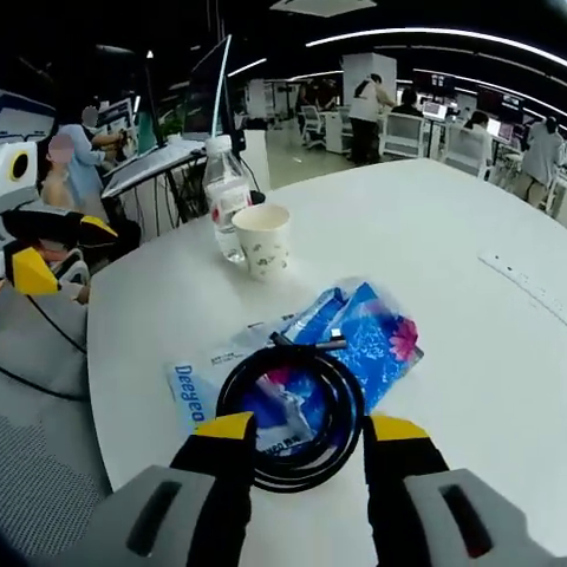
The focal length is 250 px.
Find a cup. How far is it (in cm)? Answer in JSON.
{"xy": [264, 240], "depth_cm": 26.5}
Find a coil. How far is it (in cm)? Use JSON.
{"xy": [346, 390], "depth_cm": 16.0}
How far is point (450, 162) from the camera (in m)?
1.923
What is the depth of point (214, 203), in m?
0.284
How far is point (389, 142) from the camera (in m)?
2.256
